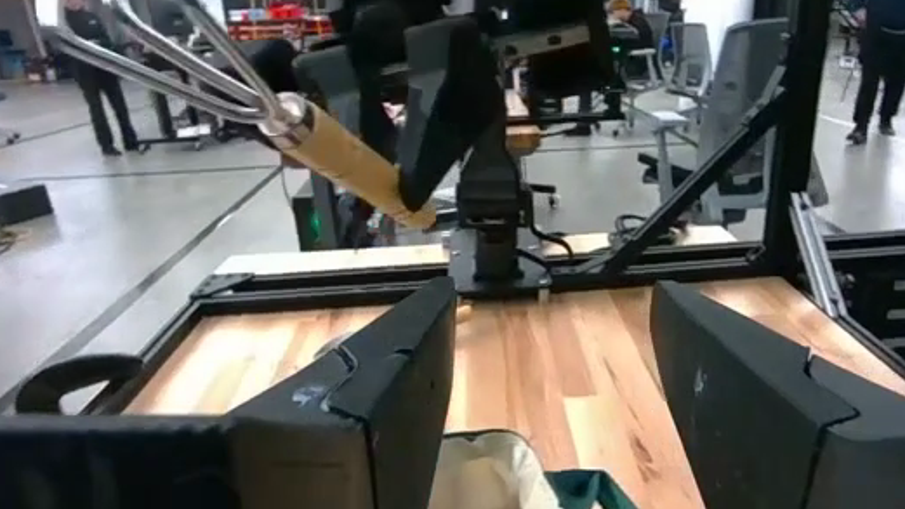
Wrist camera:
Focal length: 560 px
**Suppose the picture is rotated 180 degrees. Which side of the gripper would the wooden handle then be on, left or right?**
Right

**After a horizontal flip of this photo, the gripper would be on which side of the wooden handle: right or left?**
Left

